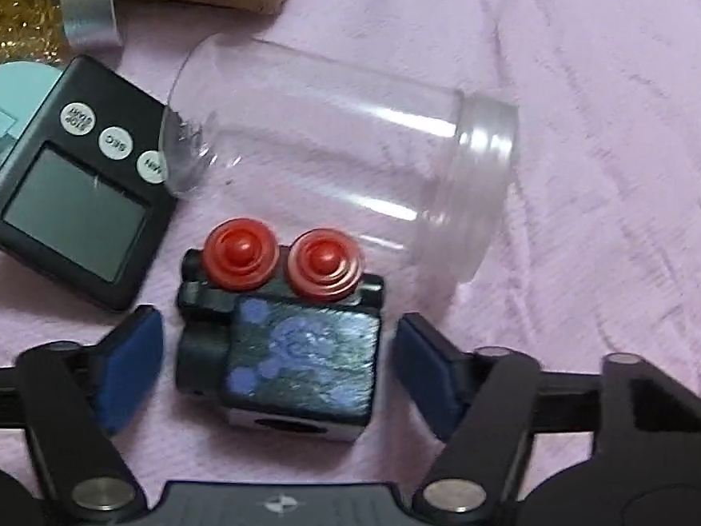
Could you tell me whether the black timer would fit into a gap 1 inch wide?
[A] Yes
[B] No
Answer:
B
